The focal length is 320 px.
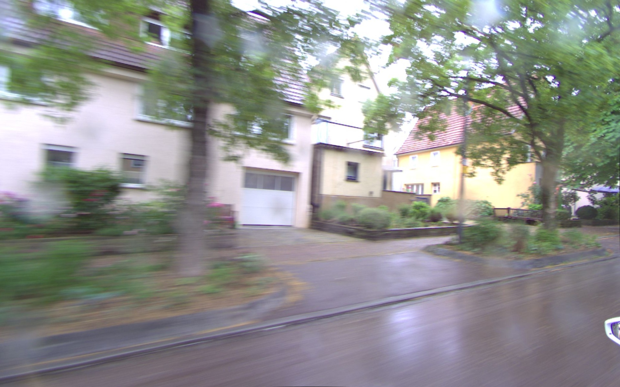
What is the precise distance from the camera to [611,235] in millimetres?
13411

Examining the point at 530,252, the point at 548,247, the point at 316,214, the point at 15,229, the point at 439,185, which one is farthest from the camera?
the point at 439,185

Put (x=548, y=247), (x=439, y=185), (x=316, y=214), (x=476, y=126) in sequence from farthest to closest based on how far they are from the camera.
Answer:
1. (x=439, y=185)
2. (x=316, y=214)
3. (x=476, y=126)
4. (x=548, y=247)

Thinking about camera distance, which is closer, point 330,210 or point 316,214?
point 330,210

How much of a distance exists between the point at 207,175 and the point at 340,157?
1024 cm

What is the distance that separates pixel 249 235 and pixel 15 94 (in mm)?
6708

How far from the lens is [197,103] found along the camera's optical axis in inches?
178

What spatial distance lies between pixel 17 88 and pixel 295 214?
944 cm

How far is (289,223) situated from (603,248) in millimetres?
10655

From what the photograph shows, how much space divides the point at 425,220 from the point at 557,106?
713 cm

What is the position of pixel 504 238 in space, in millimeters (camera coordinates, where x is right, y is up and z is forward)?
(5413, -1151, 8953)

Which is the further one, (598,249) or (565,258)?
(598,249)

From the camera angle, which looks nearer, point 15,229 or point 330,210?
point 15,229

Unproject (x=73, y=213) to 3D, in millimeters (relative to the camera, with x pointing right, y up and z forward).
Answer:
(-5591, -393, 7426)

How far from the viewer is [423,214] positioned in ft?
49.6

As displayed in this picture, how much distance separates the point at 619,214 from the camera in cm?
2198

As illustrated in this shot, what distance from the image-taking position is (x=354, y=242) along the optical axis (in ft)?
31.4

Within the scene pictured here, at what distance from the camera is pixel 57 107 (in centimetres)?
964

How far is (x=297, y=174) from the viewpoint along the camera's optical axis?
546 inches

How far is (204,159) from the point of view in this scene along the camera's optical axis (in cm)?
487

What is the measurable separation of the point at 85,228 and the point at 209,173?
187 inches

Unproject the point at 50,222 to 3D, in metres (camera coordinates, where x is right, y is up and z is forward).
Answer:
(-6.68, -0.65, 8.11)

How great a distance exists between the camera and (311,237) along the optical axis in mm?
10141
